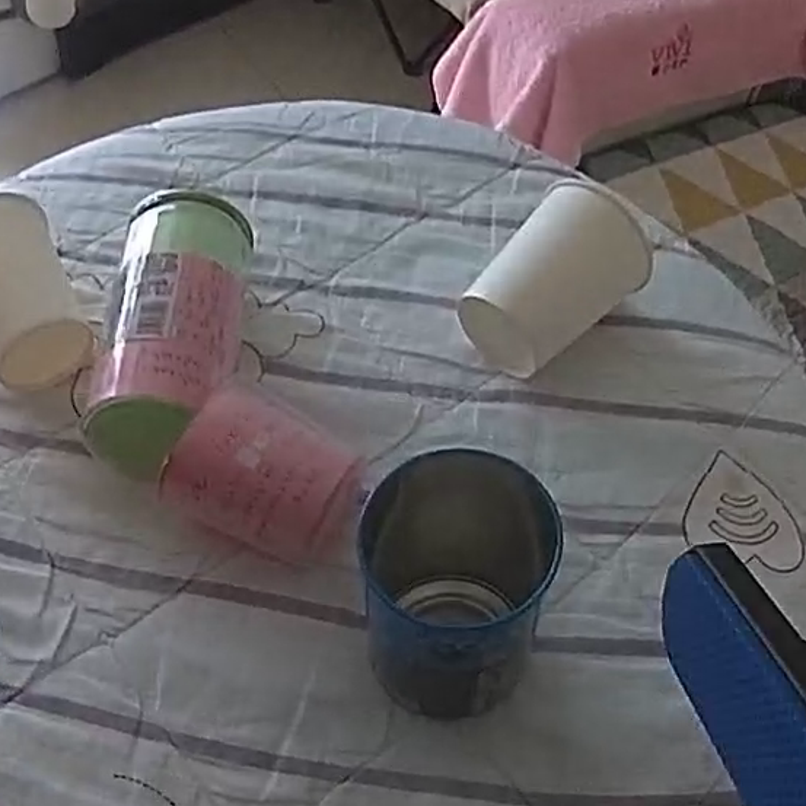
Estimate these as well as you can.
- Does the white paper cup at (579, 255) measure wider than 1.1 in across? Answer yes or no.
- yes
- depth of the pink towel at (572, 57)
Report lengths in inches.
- about 38.1 in
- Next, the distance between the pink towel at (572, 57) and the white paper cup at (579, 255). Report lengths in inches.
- about 24.2 in
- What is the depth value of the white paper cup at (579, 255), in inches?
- about 17.0 in
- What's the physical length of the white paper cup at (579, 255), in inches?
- about 4.2 in
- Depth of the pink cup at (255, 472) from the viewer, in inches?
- about 14.0 in
